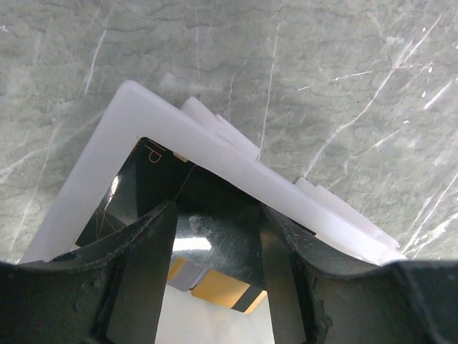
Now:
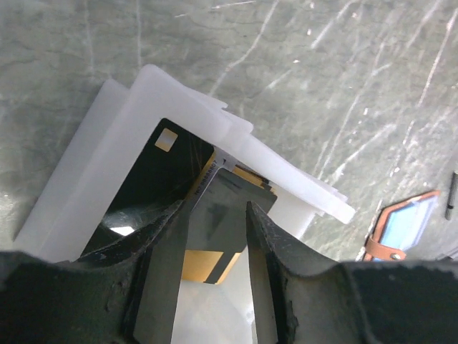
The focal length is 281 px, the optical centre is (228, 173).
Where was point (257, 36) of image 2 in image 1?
[370, 101]
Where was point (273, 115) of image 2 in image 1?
[376, 171]
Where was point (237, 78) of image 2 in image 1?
[346, 138]
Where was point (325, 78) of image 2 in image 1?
[436, 136]
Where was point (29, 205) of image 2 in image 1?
hidden
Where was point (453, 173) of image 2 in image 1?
out of view
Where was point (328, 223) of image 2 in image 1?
hidden
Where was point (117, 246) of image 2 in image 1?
on the gripper
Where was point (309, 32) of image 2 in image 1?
[423, 94]
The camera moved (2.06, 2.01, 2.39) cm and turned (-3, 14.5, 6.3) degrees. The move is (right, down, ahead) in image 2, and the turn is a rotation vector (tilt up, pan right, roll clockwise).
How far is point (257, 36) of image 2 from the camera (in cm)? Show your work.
Same point in image 1: (370, 101)
Lens distortion: small
With the camera's turn undone = (370, 101) rotated by (3, -14.5, -6.3) degrees = (282, 81)
Disparity in y = 81 - 36 = 45 px
Pixels from centre = 81 - 173 = -92 px
Depth = (focal length · move down - pixels from centre · move ahead) / disparity = (281 · 2.01 - (-92) · 2.39) / 45 = (564.81 - (-219.88)) / 45 = 784.69 / 45 = 17.4 cm
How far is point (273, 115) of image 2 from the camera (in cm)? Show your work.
Same point in image 1: (376, 171)
Lens distortion: small
With the camera's turn undone = (376, 171) rotated by (3, -14.5, -6.3) degrees = (293, 146)
Disparity in y = 146 - 115 = 31 px
Pixels from centre = 146 - 173 = -27 px
Depth = (focal length · move down - pixels from centre · move ahead) / disparity = (281 · 2.01 - (-27) · 2.39) / 31 = (564.81 - (-64.53)) / 31 = 629.34 / 31 = 20.3 cm
